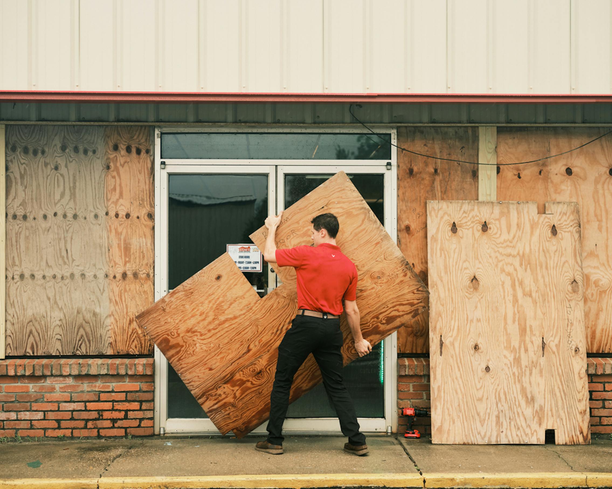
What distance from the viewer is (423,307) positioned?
505 cm

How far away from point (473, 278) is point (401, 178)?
1231 mm

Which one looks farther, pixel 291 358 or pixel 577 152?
pixel 577 152

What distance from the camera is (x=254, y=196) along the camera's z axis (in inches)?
218

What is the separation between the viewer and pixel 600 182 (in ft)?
18.3

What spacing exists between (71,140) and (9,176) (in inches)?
27.8

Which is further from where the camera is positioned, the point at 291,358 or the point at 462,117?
the point at 462,117

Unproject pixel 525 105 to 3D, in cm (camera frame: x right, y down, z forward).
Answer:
(225, -142, 553)

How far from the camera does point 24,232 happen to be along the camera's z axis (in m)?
5.40

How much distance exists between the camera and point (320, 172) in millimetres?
5522

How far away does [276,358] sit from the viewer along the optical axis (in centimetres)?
507

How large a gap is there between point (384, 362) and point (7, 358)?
12.4 feet

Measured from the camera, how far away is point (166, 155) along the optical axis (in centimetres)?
550

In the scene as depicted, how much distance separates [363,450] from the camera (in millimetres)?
4803

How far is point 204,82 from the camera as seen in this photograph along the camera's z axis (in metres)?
5.11

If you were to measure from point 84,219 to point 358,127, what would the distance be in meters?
2.93

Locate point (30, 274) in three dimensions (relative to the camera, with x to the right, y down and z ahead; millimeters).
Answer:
(-2747, 296, 5402)

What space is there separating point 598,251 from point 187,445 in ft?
14.8

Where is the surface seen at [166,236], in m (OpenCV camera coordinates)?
(-1.41, -0.08, 5.48)

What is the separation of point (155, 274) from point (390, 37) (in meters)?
3.27
